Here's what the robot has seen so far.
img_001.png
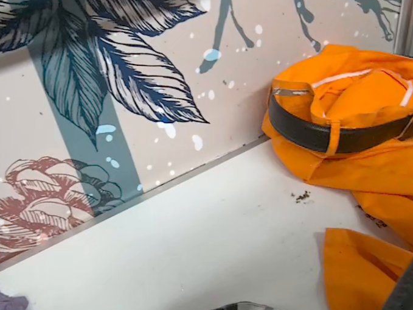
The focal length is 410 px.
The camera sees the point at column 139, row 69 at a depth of 60cm.
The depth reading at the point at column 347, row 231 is 51cm.
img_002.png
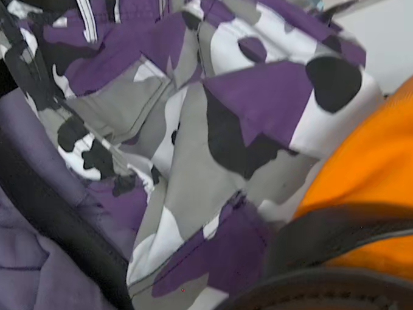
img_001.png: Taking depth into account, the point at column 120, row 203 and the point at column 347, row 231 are 35cm apart.
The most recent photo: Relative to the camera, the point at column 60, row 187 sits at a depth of 32cm.
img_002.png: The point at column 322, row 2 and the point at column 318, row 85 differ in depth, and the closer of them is the point at column 318, row 85.
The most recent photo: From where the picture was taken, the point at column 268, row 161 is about 27cm away.
